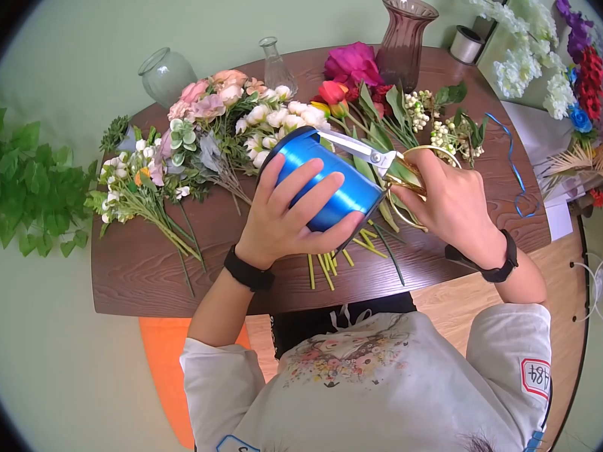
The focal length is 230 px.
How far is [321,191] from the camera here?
169 millimetres

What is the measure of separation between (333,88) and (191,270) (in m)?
0.414

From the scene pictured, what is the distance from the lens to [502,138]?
1.170 feet

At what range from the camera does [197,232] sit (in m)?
0.414

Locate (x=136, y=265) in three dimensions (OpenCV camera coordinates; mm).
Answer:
(-370, 86, 420)

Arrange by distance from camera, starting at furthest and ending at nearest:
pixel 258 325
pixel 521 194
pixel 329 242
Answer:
1. pixel 258 325
2. pixel 521 194
3. pixel 329 242

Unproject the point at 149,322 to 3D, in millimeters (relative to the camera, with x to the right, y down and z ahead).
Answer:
(-670, 411, 792)

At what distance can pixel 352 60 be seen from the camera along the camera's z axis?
362mm

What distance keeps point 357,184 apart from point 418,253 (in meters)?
0.219

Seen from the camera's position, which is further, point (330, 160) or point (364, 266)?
point (364, 266)

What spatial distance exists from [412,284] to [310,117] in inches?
12.38

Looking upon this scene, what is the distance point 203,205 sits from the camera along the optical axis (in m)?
0.423

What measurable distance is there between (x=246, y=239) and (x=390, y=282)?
235mm

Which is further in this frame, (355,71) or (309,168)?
(355,71)

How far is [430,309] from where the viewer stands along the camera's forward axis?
0.983 meters

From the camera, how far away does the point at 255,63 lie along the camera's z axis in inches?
19.49

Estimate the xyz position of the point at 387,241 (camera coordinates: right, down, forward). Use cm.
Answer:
(13.9, 2.5, 35.7)

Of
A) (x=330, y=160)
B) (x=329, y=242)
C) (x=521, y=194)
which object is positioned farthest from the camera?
(x=521, y=194)

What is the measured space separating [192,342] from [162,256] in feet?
0.728

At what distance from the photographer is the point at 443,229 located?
184 millimetres

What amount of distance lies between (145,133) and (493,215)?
0.867 meters

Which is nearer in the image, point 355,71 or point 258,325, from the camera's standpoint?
point 355,71

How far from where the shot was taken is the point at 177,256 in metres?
0.405
